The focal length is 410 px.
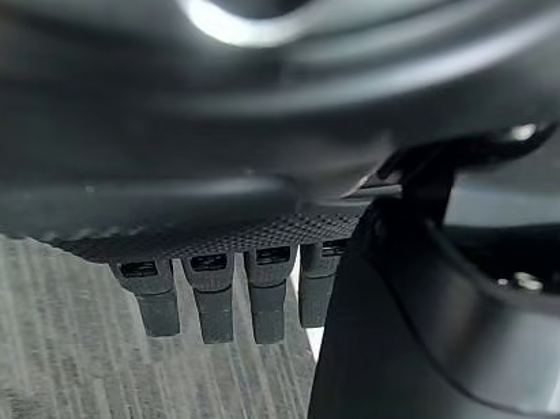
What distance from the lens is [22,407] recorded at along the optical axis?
1.708 ft

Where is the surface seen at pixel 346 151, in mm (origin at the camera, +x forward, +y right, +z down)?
(62, 10, -8)

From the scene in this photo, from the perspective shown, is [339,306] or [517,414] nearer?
[517,414]

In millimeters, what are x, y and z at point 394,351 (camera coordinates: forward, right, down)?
(61, 17, 22)

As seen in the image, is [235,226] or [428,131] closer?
[428,131]

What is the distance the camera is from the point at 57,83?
0.171ft

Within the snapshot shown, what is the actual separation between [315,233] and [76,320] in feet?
1.83

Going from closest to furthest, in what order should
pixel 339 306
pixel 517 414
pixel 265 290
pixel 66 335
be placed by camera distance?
1. pixel 517 414
2. pixel 339 306
3. pixel 265 290
4. pixel 66 335

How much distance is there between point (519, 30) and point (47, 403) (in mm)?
655

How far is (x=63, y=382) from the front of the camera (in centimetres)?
53.9

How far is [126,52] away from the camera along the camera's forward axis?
2.03 inches

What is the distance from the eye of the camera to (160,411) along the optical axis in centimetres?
57.7

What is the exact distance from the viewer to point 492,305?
0.05 m

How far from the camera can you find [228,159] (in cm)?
6.1

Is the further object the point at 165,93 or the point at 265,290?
the point at 265,290

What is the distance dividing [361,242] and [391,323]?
15mm

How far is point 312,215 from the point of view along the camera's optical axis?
94 mm

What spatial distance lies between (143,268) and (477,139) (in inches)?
3.79

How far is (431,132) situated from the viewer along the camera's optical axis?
61 millimetres

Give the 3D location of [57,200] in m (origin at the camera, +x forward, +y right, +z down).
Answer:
(0.064, -0.035, -0.001)

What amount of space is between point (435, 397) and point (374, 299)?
1.7cm

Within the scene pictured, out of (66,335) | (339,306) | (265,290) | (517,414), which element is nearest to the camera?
(517,414)

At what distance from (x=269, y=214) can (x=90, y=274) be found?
0.56m
